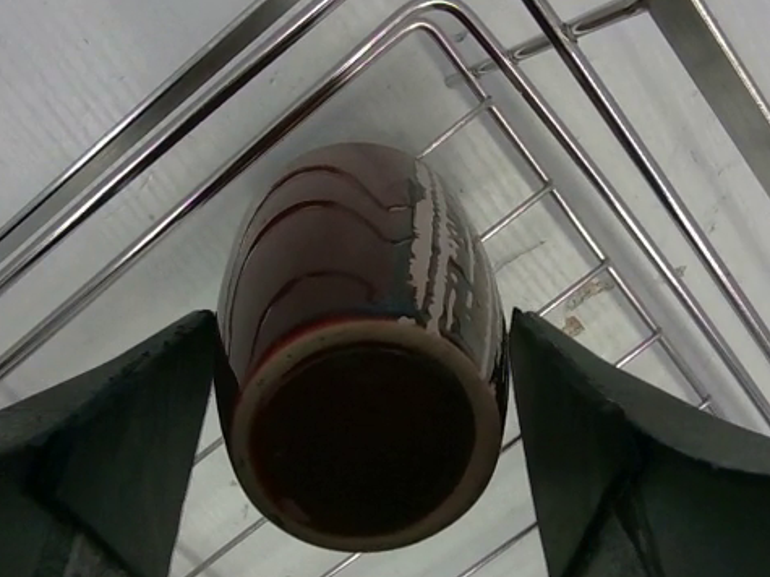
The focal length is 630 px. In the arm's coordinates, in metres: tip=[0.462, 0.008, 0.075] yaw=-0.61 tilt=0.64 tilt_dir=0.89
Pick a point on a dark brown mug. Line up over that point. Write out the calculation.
Dark brown mug: at (360, 316)
Where the gripper would land: (356, 360)
Error right in the picture ≈ 0.000 m
Error up in the picture ≈ 0.027 m
Picture right, in the arm's axes = (cos(yaw), sin(yaw)) = (cos(-0.61), sin(-0.61)) = (0.820, -0.573)
Picture up, in the arm's axes = (-sin(yaw), cos(yaw)) = (0.573, 0.820)
Move = error right × picture right + error up × picture up = 0.000 × (0.820, -0.573) + 0.027 × (0.573, 0.820) = (0.015, 0.022) m
New position = tip + move = (0.462, 0.008) + (0.015, 0.022) = (0.477, 0.030) m
Length of the move = √(0.015² + 0.022²) = 0.027 m
Lined up already (within 0.02 m)? 0.027 ≥ 0.02, so no
